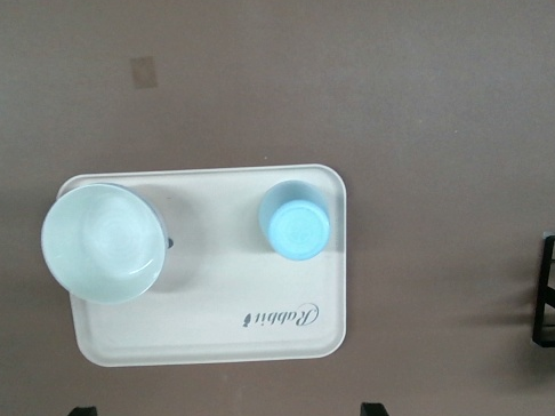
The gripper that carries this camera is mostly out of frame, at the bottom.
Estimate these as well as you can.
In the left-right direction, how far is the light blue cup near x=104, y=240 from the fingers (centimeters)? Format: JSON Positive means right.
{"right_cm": -15.5}
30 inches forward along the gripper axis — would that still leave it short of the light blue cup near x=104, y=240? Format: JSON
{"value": false}
